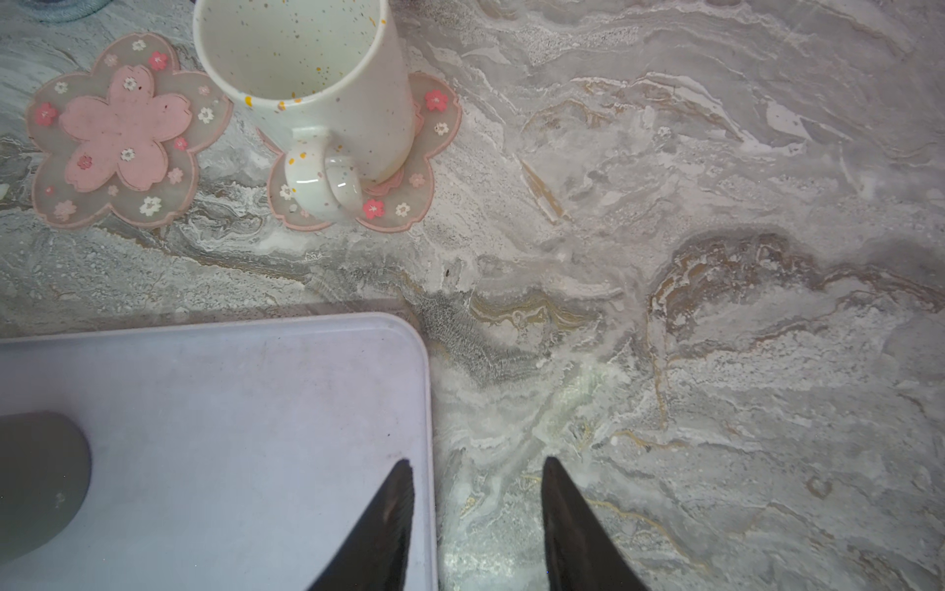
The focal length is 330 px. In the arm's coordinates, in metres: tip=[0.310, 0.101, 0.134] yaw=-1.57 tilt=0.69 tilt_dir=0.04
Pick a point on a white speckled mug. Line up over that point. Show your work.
White speckled mug: pixel (303, 60)
Spot straight below the gripper: (476, 416)
Gap right in the picture: about -0.110 m
Gap up in the picture: about 0.209 m
Picture right, in the arm's axes = (cos(yaw), sin(yaw)) = (cos(-1.57), sin(-1.57)) = (0.001, -1.000)
Picture up, in the arm's axes = (-sin(yaw), cos(yaw)) = (1.000, 0.001)
Move = gap right * picture right + gap up * picture up = -0.110 * (0.001, -1.000) + 0.209 * (1.000, 0.001) = (0.209, 0.110) m
Goal = tip + move = (0.310, 0.101) + (0.209, 0.110) = (0.519, 0.211) m
Distance to move = sqrt(0.209^2 + 0.110^2) = 0.236 m
Lined up to begin with (within 0.02 m)? 0.236 >= 0.02, so no
